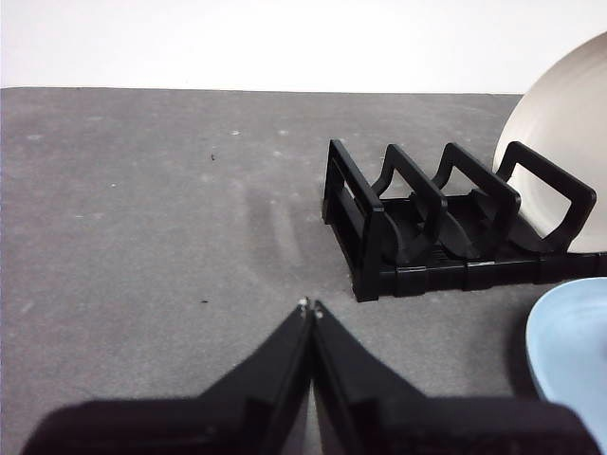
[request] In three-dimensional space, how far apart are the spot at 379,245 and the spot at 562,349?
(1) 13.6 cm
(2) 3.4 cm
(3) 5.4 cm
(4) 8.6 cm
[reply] 1
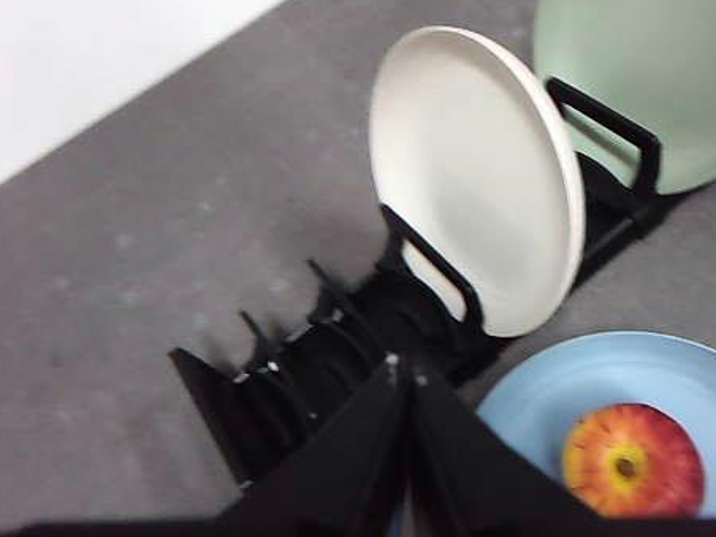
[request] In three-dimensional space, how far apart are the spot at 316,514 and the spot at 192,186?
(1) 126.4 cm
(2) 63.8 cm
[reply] 2
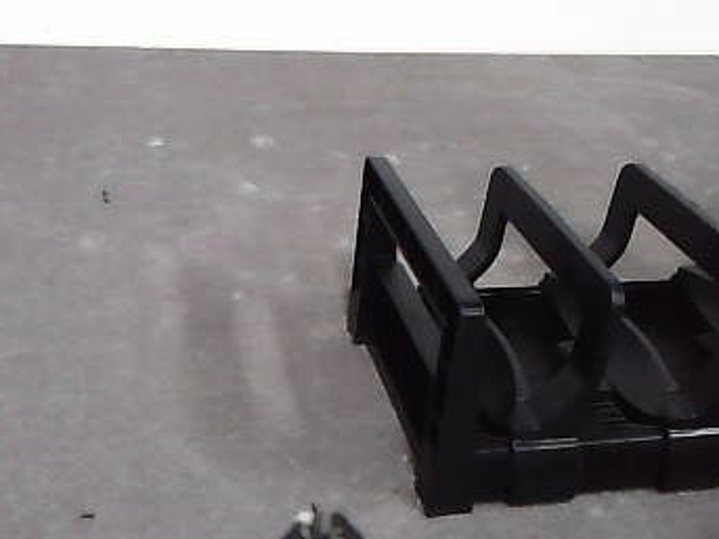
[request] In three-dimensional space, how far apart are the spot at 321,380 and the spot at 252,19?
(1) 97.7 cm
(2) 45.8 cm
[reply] 2
